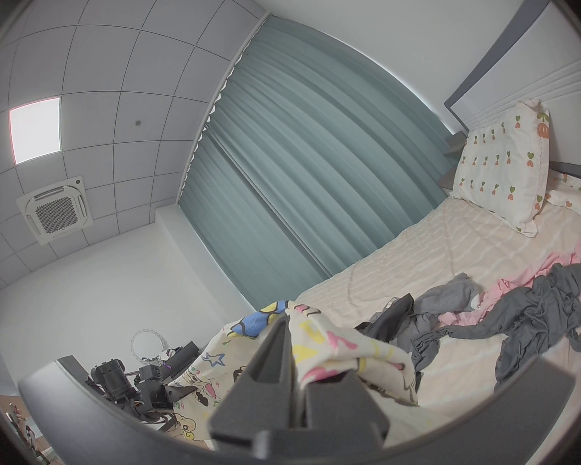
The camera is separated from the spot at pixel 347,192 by 1475 millimetres.
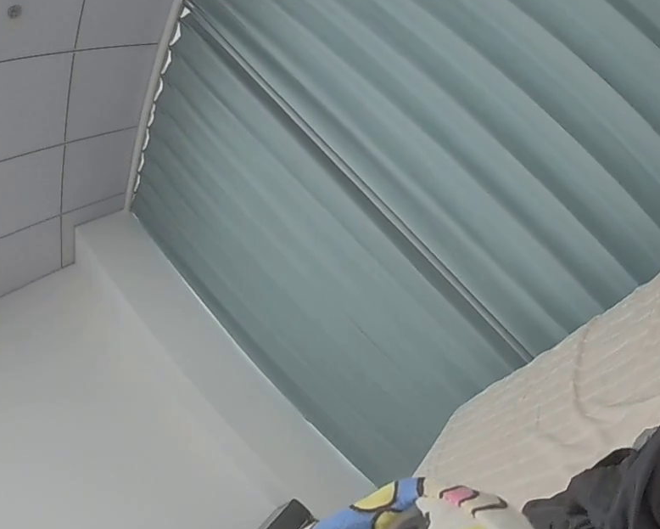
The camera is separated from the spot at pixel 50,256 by 3122 millimetres.
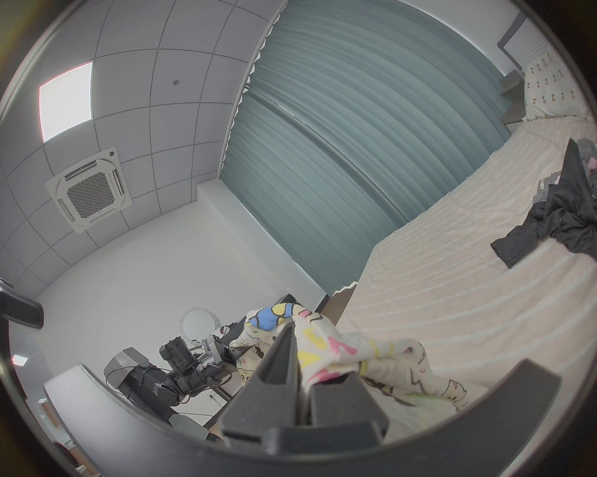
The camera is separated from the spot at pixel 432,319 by 377 millimetres.
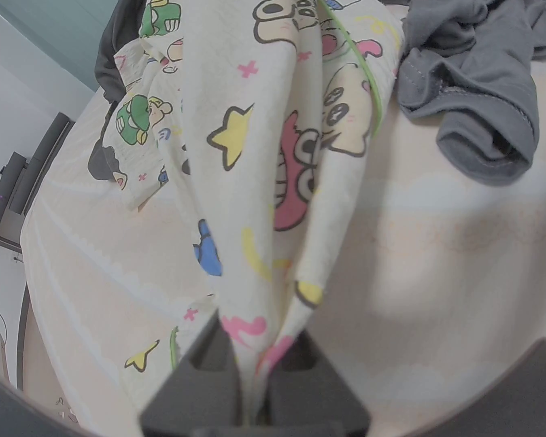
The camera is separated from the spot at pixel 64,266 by 211 millimetres.
